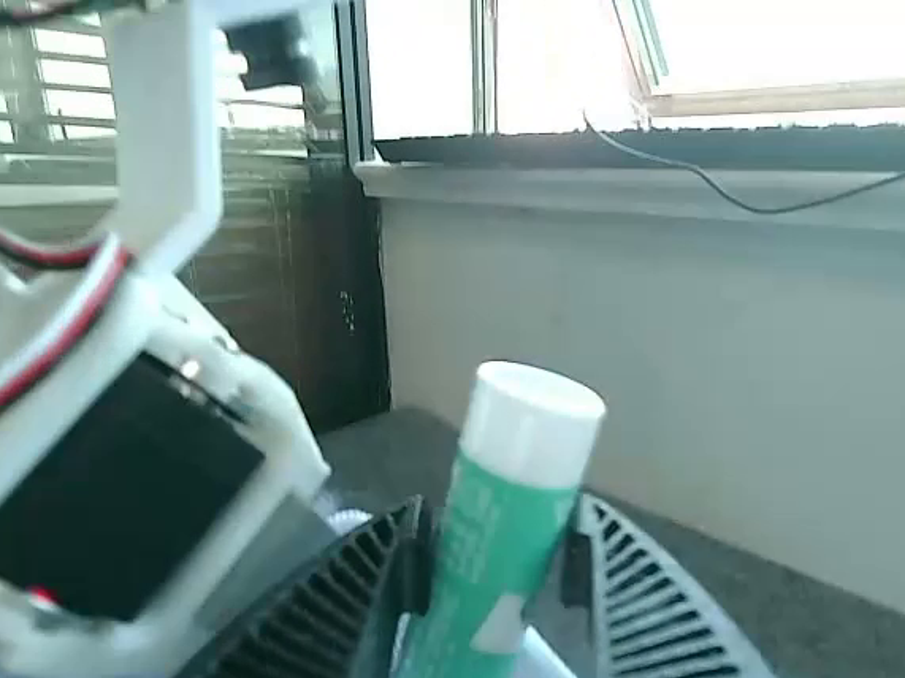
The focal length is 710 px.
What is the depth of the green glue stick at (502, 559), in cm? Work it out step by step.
True size ≈ 1.8 cm
Edge pixels: (440, 542), (545, 571)
Size in the image = √((545 − 440)² + (571 − 542)²) = 109 px
Depth = focal length × true size / size in the image = 710 × 1.8 / 109 = 11.7 cm
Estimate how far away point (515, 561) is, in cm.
11.5
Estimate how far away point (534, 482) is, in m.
0.110
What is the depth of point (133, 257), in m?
0.105
